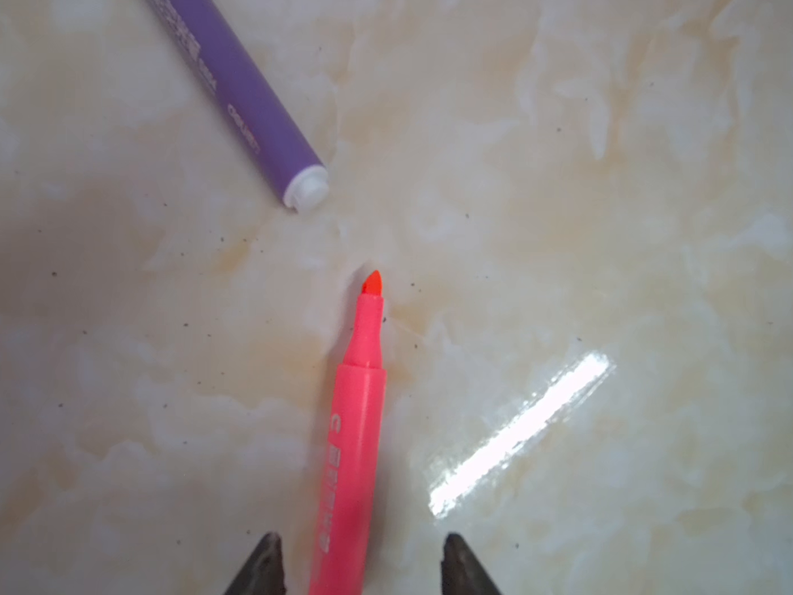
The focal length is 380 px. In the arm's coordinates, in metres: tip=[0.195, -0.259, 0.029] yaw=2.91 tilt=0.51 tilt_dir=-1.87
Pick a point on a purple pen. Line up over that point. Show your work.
Purple pen: at (242, 98)
Spot straight below the gripper: (354, 537)
Error right in the image ≈ -0.032 m
Error up in the image ≈ 0.115 m
Image right, in the arm's axes = (cos(yaw), sin(yaw)) = (cos(2.91), sin(2.91)) = (-0.973, 0.230)
Image up, in the arm's axes = (-sin(yaw), cos(yaw)) = (-0.230, -0.973)
Move = error right × image right + error up × image up = -0.032 × (-0.973, 0.230) + 0.115 × (-0.230, -0.973) = (0.005, -0.119) m
New position = tip + move = (0.195, -0.259) + (0.005, -0.119) = (0.200, -0.378) m
Distance to move = √(0.005² + (-0.119)²) = 0.119 m
Lined up already (within 0.02 m)? 0.119 ≥ 0.02, so no
